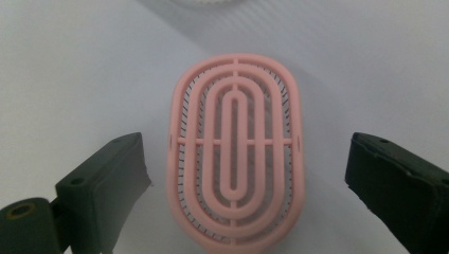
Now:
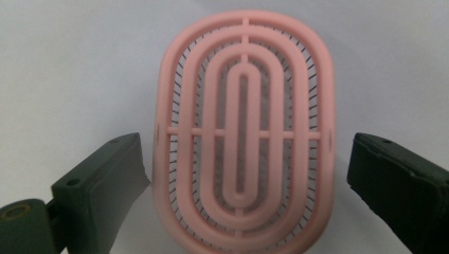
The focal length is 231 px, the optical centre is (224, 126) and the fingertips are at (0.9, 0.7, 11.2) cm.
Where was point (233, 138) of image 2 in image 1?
[227, 145]
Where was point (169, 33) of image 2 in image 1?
[178, 71]
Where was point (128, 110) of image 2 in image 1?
[144, 131]
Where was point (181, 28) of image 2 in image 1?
[187, 67]
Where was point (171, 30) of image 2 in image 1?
[179, 69]
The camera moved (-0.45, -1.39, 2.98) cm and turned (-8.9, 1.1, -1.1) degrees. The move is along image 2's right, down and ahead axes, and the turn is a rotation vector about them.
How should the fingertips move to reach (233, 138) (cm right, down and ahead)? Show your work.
Same point in image 1: (227, 145)
Lens distortion: small
Without the rotation = (227, 145) rotated by (8.9, -1.1, 1.1) degrees = (223, 109)
Shift in y = 109 - 138 = -29 px
Pixels from centre = 109 - 126 = -17 px
Depth = (focal length * move down - pixels from centre * move ahead) / shift = (231 * (-1.39) - (-17) * 2.98) / (-29) = (-321.09 - (-50.66)) / (-29) = -270.43 / (-29) = 9.3 cm
Right of the camera = (x - centre x) * depth / focal length = (233 - 224) * 9.3 / 231 = 0.4 cm
Down from the camera = (y - centre y) * depth / focal length = (138 - 126) * 9.3 / 231 = 0.5 cm
Offset = (right, down, depth) - fingertips = (0.4, 0.5, 9.3) - (0.9, 0.7, 11.2) = (-0.5, -0.2, -1.9) cm
Between the fingers? yes
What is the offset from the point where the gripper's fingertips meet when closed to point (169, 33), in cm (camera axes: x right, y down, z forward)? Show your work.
Same point in image 1: (178, 71)
Lens distortion: small
Without the rotation = (178, 71) rotated by (8.9, -1.1, 1.1) degrees = (172, 30)
Shift in x = 172 - 169 = 3 px, too small to triangulate
Depth by eye ≈ 13.6 cm
Right of the camera = (x - centre x) * depth / focal length = (169 - 224) * 13.6 / 231 = -3.2 cm
Down from the camera = (y - centre y) * depth / focal length = (33 - 126) * 13.6 / 231 = -5.5 cm
Offset = (right, down, depth) - fingertips = (-3.2, -5.5, 13.6) - (0.9, 0.7, 11.2) = (-4.1, -6.2, 2.4) cm
Between the fingers? no
